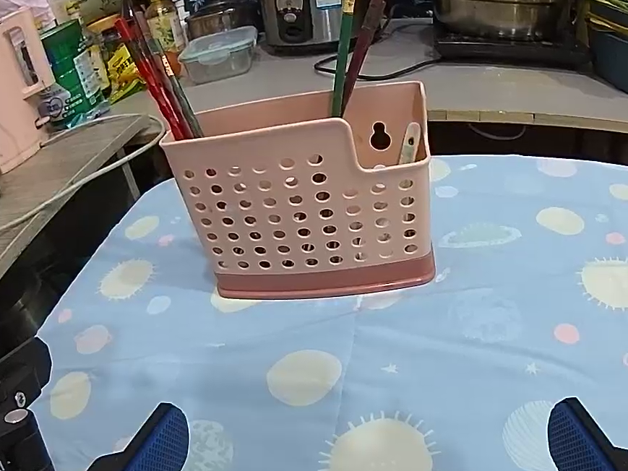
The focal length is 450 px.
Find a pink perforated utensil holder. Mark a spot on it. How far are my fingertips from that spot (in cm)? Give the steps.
Where the fingertips would meet: at (372, 406), depth ≈ 12.9 cm
Pink perforated utensil holder: at (292, 206), depth ≈ 30.5 cm
Ahead = object depth − fingertip depth = 30.5 − 12.9 = 17.6 cm
Right of the fingertips ≈ -5.4 cm
Down from the fingertips ≈ -8.9 cm
Total distance = √(ahead² + right² + down²) = √(17.6² + (-5.4)² + (-8.9)²) = 20.4 cm
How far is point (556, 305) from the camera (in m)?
0.319
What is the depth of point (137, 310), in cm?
36.9
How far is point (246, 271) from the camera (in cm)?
35.0
